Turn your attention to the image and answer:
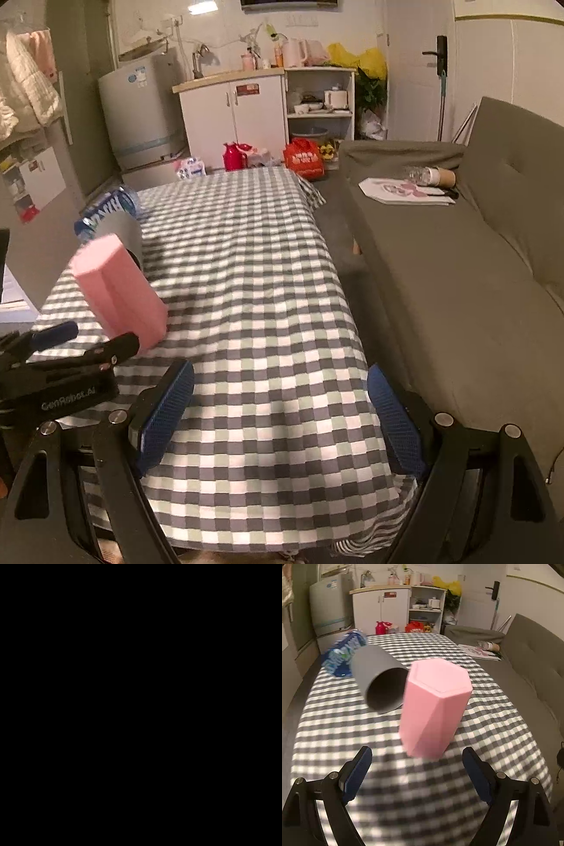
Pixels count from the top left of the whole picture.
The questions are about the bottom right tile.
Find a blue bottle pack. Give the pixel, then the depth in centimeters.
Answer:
[345, 653], 20.2 centimeters

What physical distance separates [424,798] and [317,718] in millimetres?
192

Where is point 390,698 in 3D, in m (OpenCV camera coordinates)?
(-0.050, -0.010, 0.200)

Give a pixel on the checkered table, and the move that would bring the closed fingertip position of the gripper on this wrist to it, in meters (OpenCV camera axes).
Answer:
(387, 791), offset (-0.031, 0.049, -0.013)

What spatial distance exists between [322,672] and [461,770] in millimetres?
334

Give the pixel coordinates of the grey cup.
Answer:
(378, 678)

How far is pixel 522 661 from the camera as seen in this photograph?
74.9 centimetres

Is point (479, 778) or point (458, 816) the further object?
point (458, 816)

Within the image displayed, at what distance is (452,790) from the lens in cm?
12.3

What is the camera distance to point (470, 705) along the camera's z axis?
0.213 metres

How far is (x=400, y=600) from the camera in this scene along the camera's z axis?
4.189 ft

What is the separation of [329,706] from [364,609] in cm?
170.7

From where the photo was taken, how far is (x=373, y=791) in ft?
0.370

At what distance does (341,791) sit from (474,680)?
27.9cm

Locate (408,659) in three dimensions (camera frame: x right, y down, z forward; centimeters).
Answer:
(-3.4, -10.6, 29.4)

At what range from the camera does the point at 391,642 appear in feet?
1.184

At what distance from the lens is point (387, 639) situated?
37.5 cm

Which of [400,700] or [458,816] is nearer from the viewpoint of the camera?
[458,816]

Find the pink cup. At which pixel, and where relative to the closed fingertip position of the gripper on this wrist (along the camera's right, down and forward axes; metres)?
(435,707), offset (0.015, -0.040, -0.040)

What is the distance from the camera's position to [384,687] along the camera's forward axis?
0.209 m

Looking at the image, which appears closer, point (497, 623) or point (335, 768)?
point (335, 768)
